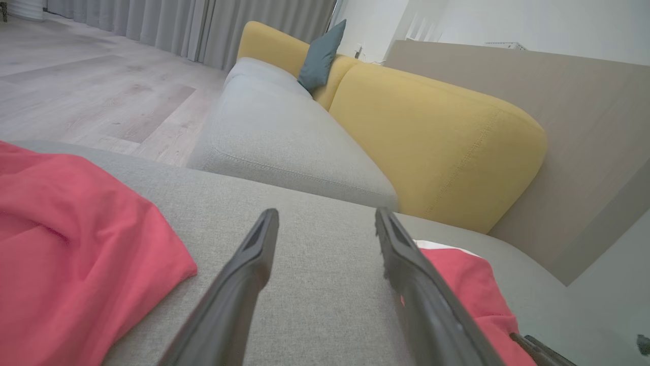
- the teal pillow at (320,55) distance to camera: 171 centimetres
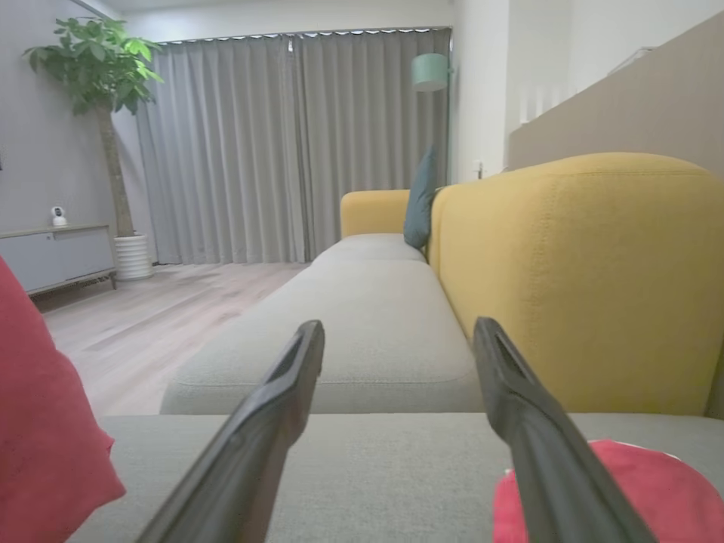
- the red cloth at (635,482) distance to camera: 21 centimetres
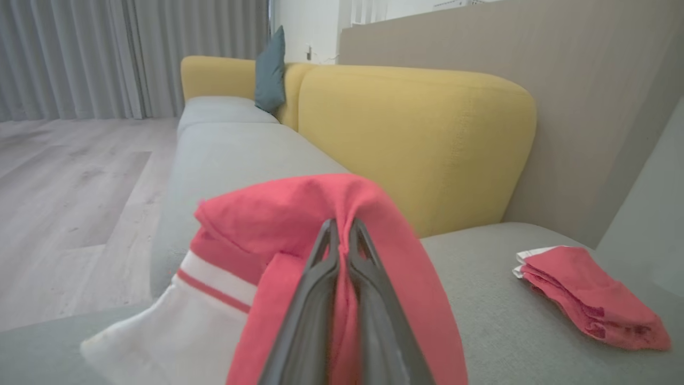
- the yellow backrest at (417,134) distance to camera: 65 centimetres
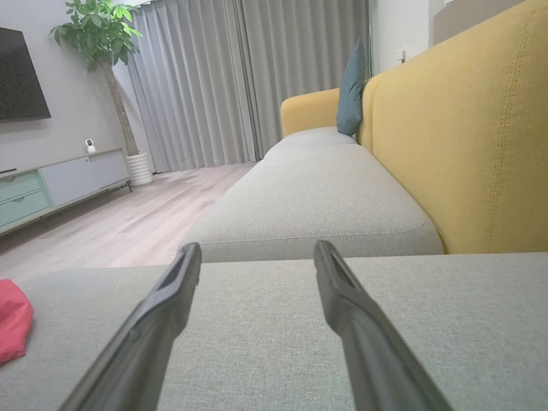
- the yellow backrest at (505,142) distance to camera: 41 centimetres
